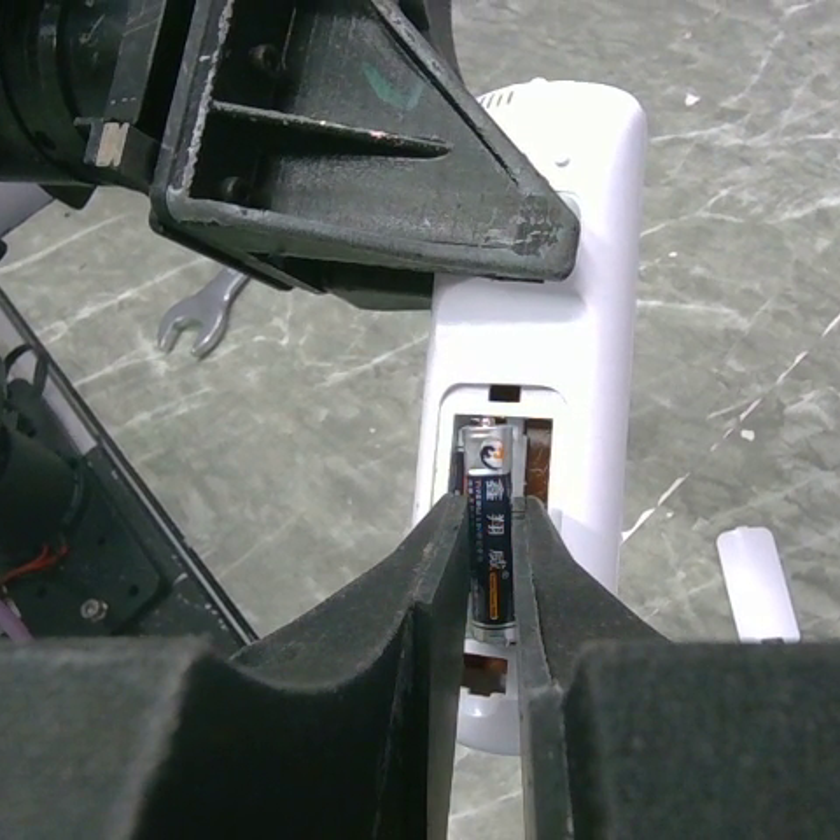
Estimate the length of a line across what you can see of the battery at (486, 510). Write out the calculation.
Physical size ~ 4.2 cm
Edges: (486, 426), (488, 641)
Size in the image = sqrt((488 - 486)**2 + (641 - 426)**2) = 215 px
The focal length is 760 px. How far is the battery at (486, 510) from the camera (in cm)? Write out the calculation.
Depth = focal length * physical size / size in the image = 760 * 4.2 / 215 = 14.8 cm
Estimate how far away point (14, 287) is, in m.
0.544
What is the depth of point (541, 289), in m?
0.153
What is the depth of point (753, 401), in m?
0.409
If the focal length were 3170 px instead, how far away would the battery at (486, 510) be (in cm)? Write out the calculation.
Depth = focal length * physical size / size in the image = 3170 * 4.2 / 215 = 61.9 cm
